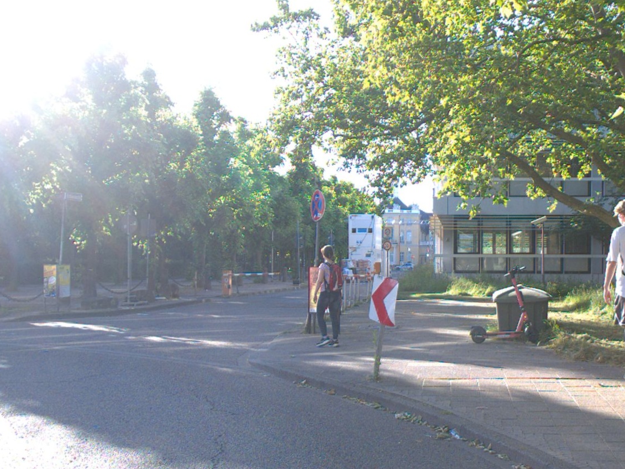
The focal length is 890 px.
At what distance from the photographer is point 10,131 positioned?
25.2 meters

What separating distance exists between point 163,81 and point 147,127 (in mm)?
7612

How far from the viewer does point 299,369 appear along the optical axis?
444 inches

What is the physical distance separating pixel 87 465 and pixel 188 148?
3444 centimetres

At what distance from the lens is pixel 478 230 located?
4520 cm

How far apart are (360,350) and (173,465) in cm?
761

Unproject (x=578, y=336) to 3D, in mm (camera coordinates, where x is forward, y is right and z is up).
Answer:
(13549, 4131, -1510)

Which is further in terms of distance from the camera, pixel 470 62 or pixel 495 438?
pixel 470 62

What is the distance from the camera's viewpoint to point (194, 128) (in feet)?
136

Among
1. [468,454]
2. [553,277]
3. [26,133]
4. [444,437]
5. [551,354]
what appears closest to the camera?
[468,454]

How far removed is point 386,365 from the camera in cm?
1138

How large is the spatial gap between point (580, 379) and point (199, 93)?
4004cm

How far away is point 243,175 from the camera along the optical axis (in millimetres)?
46978

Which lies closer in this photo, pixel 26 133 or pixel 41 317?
pixel 41 317

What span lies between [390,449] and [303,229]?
60.5 meters

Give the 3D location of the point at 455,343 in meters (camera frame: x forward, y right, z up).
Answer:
(14.88, 2.40, -1.76)

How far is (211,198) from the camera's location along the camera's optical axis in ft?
154

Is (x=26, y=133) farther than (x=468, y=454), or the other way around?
(x=26, y=133)

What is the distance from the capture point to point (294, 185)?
244ft

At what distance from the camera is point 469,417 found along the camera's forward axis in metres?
7.71

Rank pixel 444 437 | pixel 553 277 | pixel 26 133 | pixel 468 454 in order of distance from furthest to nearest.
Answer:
pixel 553 277
pixel 26 133
pixel 444 437
pixel 468 454

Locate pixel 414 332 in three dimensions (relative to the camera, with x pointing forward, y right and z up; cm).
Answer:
(1808, 208, -190)

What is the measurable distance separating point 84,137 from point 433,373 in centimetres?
2056
